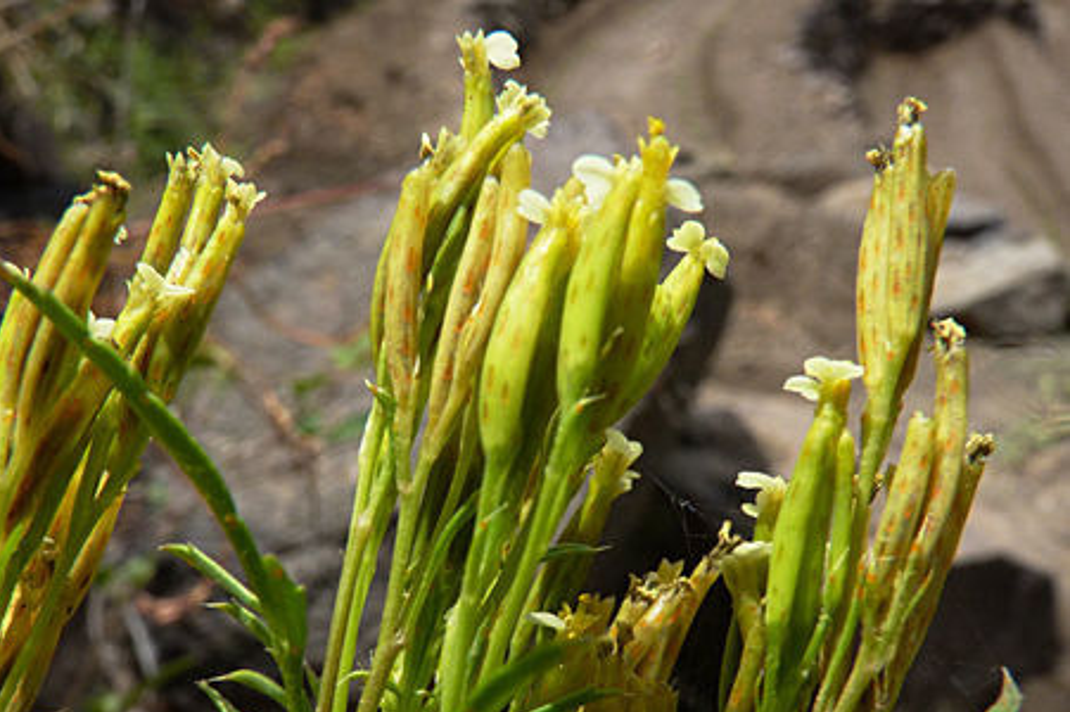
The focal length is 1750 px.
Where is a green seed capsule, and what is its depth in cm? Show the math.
Pixel: (803, 537)
Edge pixels: (774, 687), (831, 383)
Apparent size = sqrt((831 - 774)**2 + (687 - 383)**2) = 309 px
True size ~ 2.0 cm
Distance from the camera = focal length * true size / apparent size = 1750 * 2.0 / 309 = 11.3 cm
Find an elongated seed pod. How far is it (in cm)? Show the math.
Pixel: (637, 269)
Edge pixels: (608, 421), (660, 124)
Apparent size = sqrt((660 - 608)**2 + (421 - 124)**2) = 302 px
True size ~ 1.8 cm
Distance from the camera = focal length * true size / apparent size = 1750 * 1.8 / 302 = 10.4 cm
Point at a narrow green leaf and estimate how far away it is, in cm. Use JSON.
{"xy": [176, 452], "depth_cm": 10.1}
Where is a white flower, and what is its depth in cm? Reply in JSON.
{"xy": [822, 376], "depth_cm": 11.2}
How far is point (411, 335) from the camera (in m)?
0.113
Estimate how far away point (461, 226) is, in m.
0.115
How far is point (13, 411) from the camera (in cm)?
10.8
